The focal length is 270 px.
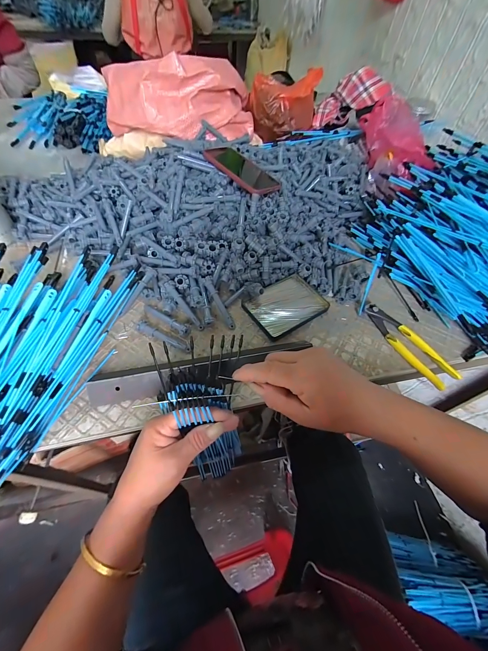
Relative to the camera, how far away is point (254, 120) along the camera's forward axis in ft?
2.427

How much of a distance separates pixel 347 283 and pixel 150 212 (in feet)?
1.306

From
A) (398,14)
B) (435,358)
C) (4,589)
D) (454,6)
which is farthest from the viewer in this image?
(398,14)

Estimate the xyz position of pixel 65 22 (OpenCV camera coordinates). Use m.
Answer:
(-1.187, -2.014, 1.815)

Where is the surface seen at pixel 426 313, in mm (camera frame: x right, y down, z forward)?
(323, -21, 482)

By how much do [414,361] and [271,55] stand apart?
7.829 feet

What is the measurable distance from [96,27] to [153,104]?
2100 millimetres

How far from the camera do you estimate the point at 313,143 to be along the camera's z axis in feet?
2.373

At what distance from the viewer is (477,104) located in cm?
73.0

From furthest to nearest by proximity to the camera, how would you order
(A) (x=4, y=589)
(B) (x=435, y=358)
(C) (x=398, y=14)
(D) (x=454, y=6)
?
(C) (x=398, y=14) → (A) (x=4, y=589) → (D) (x=454, y=6) → (B) (x=435, y=358)

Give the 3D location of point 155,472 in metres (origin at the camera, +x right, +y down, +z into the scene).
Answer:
(-0.082, 0.136, 0.252)

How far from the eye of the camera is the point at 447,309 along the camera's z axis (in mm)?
459

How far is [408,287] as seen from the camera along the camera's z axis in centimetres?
51.0

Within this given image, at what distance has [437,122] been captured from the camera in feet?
2.790

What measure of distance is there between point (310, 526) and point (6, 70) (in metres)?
1.949

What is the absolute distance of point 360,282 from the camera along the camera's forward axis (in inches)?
20.23

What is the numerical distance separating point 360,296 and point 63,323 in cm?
48.3

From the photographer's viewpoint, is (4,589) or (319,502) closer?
(319,502)

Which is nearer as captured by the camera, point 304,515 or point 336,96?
point 304,515

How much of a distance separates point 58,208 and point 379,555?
0.884 metres

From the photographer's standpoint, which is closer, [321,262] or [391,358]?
[391,358]

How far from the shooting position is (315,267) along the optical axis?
515mm

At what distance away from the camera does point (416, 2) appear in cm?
87.4
